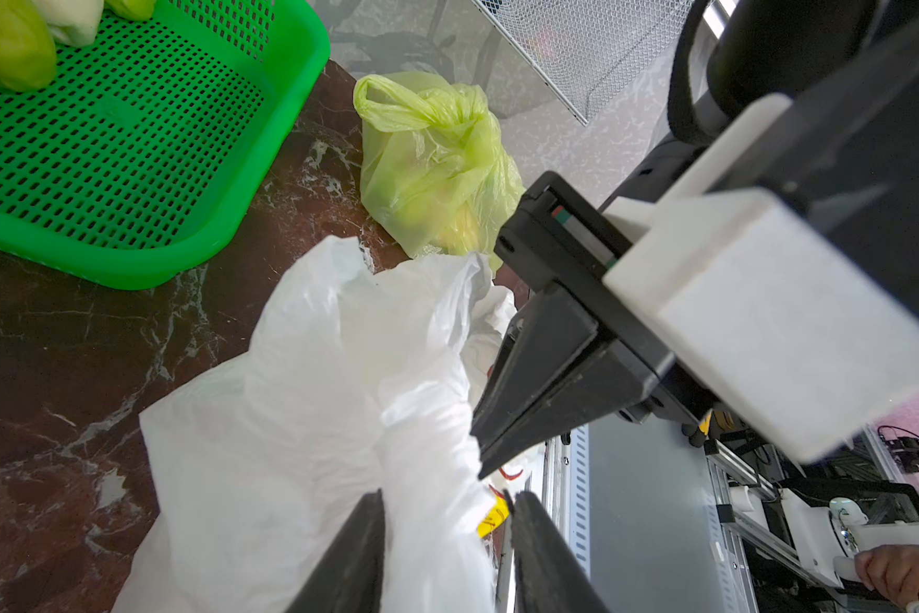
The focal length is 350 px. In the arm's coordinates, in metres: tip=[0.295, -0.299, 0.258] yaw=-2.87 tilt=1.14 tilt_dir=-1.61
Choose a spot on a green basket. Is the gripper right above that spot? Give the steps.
Green basket: at (109, 171)
Spot straight below the gripper: (449, 510)
Error right in the image ≈ -0.195 m
Error up in the image ≈ 0.246 m
Image right, in the arm's axes = (cos(yaw), sin(yaw)) = (cos(-2.87), sin(-2.87)) = (-0.963, -0.268)
Image up, in the arm's axes = (-sin(yaw), cos(yaw)) = (0.268, -0.963)
Move = error right × image right + error up × image up = -0.195 × (-0.963, -0.268) + 0.246 × (0.268, -0.963) = (0.254, -0.185) m
Target = tip + move = (0.295, -0.299) + (0.254, -0.185) = (0.549, -0.484) m
Length of the move = √(0.254² + (-0.185)²) = 0.314 m
Lined up (within 0.02 m)? 0.314 ≥ 0.02, so no
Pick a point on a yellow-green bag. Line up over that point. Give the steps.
Yellow-green bag: at (443, 188)
Spot straight below the gripper: (449, 510)
Error right in the image ≈ 0.086 m
Error up in the image ≈ 0.332 m
Image right, in the arm's axes = (cos(yaw), sin(yaw)) = (cos(-2.87), sin(-2.87)) = (-0.963, -0.268)
Image up, in the arm's axes = (-sin(yaw), cos(yaw)) = (0.268, -0.963)
Move = error right × image right + error up × image up = 0.086 × (-0.963, -0.268) + 0.332 × (0.268, -0.963) = (0.006, -0.343) m
Target = tip + move = (0.295, -0.299) + (0.006, -0.343) = (0.301, -0.642) m
Length of the move = √(0.006² + (-0.343)²) = 0.343 m
Lined up already (within 0.02 m)? 0.343 ≥ 0.02, so no
